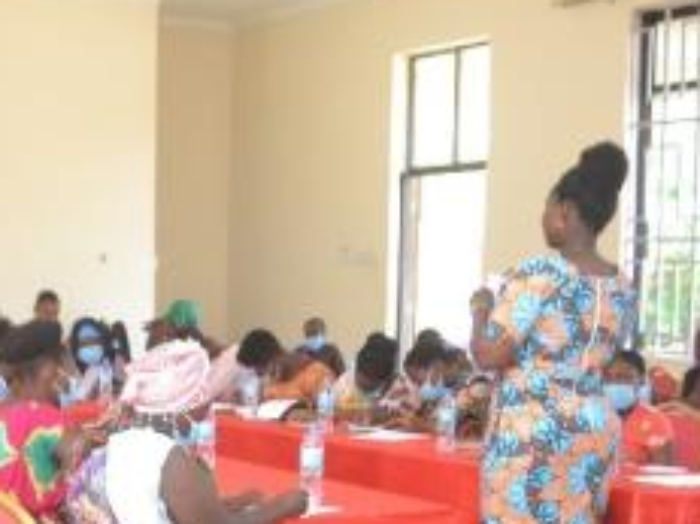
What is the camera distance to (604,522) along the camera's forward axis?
13.6 ft

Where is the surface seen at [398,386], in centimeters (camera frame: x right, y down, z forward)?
(20, 52, 606)

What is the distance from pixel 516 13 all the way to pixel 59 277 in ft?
12.5

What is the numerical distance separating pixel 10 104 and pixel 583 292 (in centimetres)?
742

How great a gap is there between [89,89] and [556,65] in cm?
355

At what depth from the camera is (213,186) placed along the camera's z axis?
41.0 ft

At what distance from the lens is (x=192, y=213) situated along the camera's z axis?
487 inches

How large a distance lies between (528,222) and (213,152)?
12.7 feet

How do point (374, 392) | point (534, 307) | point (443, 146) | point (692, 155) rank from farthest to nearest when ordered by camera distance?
point (443, 146) → point (692, 155) → point (374, 392) → point (534, 307)

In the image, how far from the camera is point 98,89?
10791 mm

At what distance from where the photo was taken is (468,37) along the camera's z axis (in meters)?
9.94

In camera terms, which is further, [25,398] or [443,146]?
[443,146]

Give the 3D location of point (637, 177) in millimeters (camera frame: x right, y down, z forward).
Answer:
(1673, -489, 8877)

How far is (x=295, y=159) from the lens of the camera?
11.7 metres

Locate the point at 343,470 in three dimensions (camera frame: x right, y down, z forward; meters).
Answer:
(-0.02, 0.75, 5.11)

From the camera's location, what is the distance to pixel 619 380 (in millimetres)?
5757

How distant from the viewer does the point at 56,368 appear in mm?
3991

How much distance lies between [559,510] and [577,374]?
14.2 inches

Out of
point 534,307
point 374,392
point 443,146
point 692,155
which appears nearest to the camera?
point 534,307

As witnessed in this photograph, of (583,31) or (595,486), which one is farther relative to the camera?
(583,31)

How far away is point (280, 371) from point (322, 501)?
3.25 metres

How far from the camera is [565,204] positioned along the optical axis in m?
3.89

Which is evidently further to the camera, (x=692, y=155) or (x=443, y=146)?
(x=443, y=146)
